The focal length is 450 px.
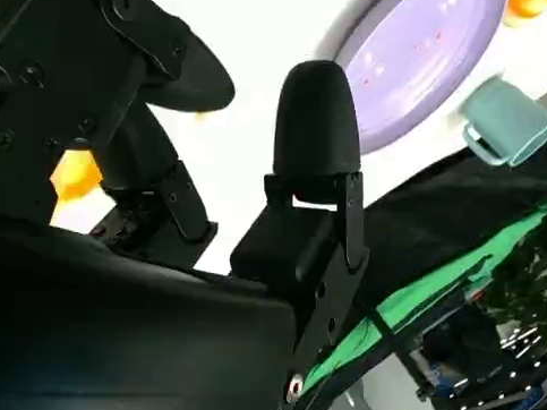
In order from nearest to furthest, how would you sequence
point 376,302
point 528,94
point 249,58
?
point 249,58 < point 528,94 < point 376,302

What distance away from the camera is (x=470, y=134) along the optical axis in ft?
1.848

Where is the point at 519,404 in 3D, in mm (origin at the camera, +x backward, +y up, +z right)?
(-4773, -2258, 2764)

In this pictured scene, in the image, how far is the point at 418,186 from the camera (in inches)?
37.89

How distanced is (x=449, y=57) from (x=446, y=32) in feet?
0.106

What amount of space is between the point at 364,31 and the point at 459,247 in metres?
0.765

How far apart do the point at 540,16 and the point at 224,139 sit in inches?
16.18

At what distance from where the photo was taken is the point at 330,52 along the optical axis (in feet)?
1.041

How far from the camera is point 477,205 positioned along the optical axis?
3.200ft

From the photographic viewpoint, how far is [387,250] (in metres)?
0.913

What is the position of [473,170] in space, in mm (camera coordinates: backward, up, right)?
(-998, 81, 465)

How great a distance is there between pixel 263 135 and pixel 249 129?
1.8 centimetres

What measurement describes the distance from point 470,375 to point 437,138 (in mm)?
3057

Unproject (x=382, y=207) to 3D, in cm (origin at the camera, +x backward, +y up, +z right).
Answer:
(-93.8, -0.6, 23.3)

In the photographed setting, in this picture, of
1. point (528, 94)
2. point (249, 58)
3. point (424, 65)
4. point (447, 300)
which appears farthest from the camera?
point (447, 300)

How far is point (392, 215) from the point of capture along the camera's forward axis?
929mm

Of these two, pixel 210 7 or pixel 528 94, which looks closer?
pixel 210 7

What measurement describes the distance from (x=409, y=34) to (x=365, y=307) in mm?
640

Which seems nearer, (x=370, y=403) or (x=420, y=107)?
(x=420, y=107)

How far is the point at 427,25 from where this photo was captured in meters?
0.361

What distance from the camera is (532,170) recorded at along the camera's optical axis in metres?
1.017

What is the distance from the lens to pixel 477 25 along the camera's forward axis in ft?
1.265

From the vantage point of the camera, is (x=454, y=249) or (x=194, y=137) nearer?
(x=194, y=137)
